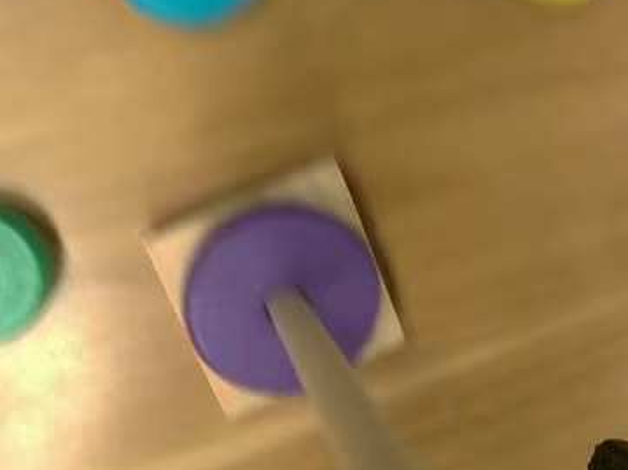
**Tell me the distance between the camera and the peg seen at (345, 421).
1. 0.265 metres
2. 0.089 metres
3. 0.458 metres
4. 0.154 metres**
4

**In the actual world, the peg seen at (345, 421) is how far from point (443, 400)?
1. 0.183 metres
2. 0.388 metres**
1

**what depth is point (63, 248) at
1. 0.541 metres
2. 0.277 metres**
2

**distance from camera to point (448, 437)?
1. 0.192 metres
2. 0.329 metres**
2

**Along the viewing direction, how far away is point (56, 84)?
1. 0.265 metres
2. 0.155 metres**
1

